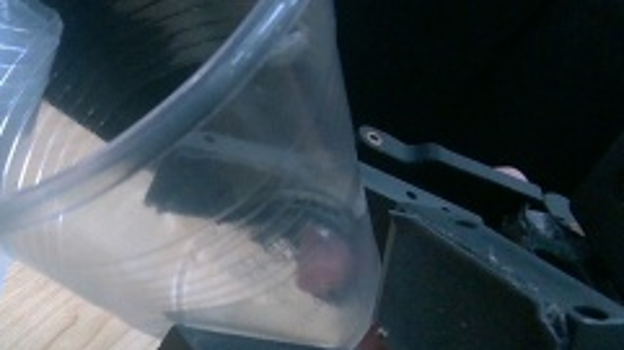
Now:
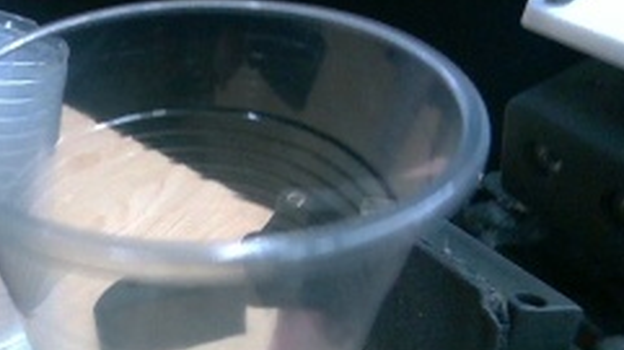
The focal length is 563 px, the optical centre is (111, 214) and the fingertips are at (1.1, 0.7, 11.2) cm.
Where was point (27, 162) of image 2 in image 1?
[8, 130]
